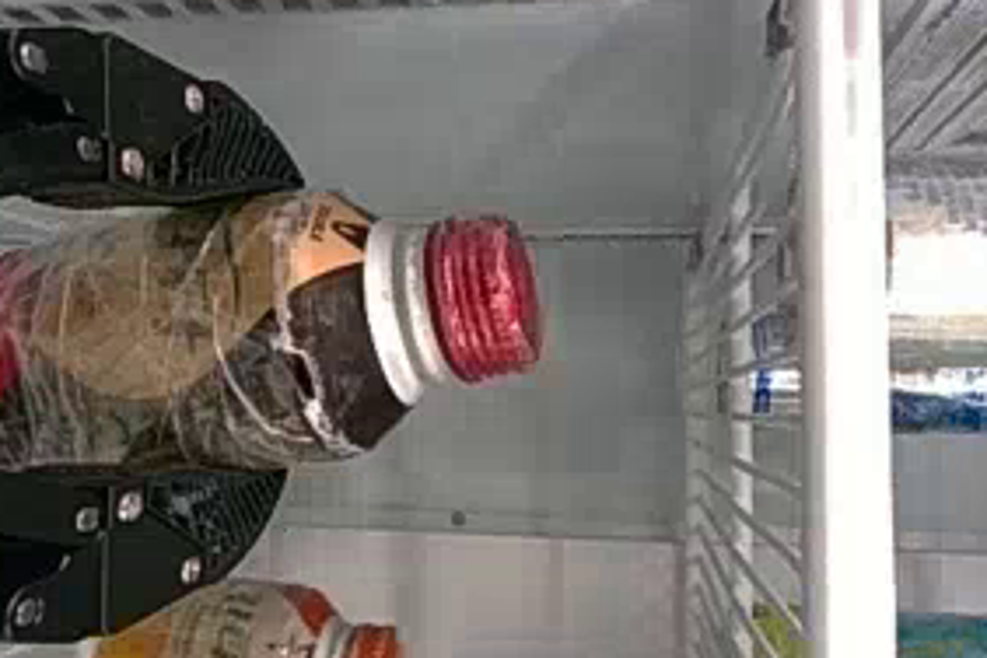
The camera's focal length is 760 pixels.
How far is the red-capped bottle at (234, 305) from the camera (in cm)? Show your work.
Physical span: about 5.1 cm
Endpoints: (222, 204), (255, 468)
Span in the image = sqrt((255 - 222)^2 + (468 - 204)^2) = 266 px
Depth = focal length * physical span / span in the image = 760 * 5.1 / 266 = 14.6 cm
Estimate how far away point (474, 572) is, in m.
0.479
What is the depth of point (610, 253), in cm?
49.3
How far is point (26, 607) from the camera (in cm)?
10.4
